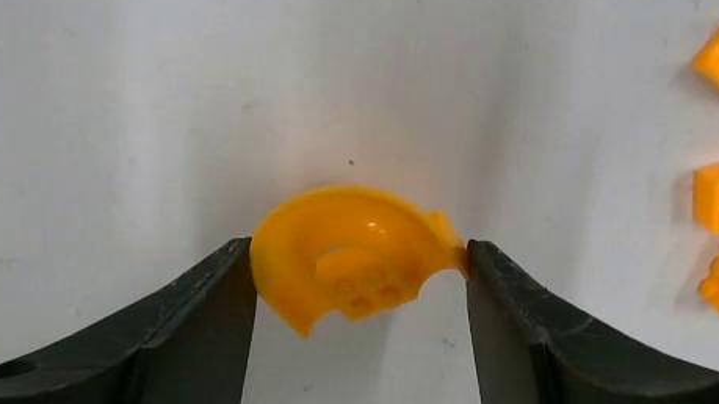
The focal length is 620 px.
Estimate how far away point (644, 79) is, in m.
0.16
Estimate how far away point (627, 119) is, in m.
0.16
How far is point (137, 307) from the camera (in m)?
0.10
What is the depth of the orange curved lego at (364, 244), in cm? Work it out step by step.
Real size ≈ 4.7 cm
Opposite edges: (256, 283), (444, 217)
Apparent size = sqrt((444 - 256)^2 + (283 - 217)^2) = 199 px
Depth = focal length * real size / apparent size = 620 * 4.7 / 199 = 14.6 cm
